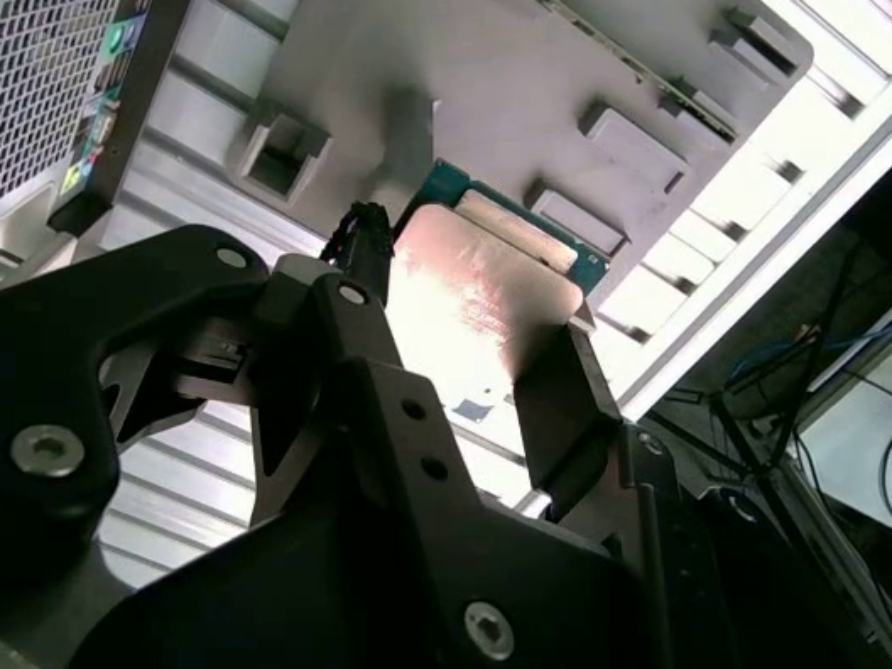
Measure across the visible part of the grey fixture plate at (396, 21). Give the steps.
True size ≈ 21.5 cm
Opposite edges: (288, 34), (733, 148)
Size in pixels = √((733 − 288)² + (148 − 34)²) = 459 px
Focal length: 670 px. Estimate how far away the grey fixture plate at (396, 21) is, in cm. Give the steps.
Depth = focal length × true size ÷ size in pixels = 670 × 21.5 ÷ 459 = 31.4 cm
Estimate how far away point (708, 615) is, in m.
0.082
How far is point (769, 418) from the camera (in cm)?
138.7
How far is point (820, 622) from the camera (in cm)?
9.4
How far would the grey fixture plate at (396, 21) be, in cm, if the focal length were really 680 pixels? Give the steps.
Depth = focal length × true size ÷ size in pixels = 680 × 21.5 ÷ 459 = 31.9 cm
